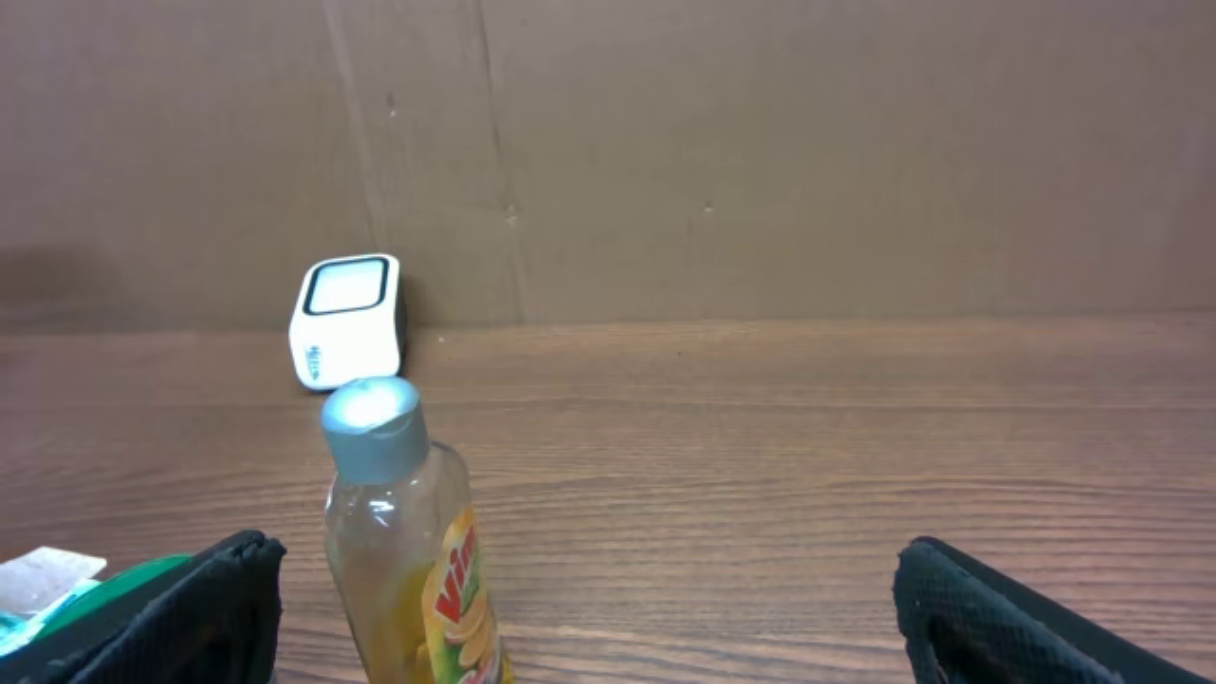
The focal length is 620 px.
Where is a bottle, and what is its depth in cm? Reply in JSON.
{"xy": [403, 550], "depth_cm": 20.2}
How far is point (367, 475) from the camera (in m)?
0.20
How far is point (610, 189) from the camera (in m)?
0.59
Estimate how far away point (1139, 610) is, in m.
0.29
